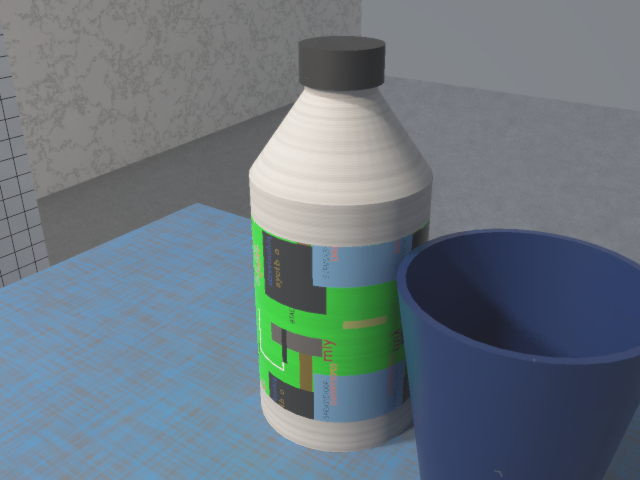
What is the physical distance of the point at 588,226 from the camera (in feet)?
8.69

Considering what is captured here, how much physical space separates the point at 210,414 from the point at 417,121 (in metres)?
3.86

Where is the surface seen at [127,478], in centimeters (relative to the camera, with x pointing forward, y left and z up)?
(25.4, 7.3, -9.0)

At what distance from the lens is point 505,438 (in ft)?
0.64

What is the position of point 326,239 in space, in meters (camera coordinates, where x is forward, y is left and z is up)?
(0.226, -0.002, 0.000)

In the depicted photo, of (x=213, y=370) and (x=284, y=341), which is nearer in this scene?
(x=284, y=341)

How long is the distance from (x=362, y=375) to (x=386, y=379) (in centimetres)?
1.1

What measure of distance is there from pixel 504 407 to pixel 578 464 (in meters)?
0.03

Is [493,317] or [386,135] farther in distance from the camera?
[493,317]

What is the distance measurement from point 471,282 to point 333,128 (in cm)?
8.0

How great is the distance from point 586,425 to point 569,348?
0.209 ft

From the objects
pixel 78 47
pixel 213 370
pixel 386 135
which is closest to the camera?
pixel 386 135

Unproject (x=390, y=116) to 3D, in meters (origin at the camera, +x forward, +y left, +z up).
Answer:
(0.235, -0.025, 0.043)

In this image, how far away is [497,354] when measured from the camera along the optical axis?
180mm

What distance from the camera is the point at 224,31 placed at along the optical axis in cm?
370.6

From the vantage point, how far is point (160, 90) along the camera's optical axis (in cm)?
339.9

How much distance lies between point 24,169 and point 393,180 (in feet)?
1.69

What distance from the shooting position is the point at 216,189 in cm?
302.3

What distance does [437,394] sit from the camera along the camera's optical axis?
8.06 inches

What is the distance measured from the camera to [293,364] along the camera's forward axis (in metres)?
0.25

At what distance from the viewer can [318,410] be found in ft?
0.85

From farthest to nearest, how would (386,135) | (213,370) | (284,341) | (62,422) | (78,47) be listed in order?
(78,47) → (213,370) → (62,422) → (284,341) → (386,135)
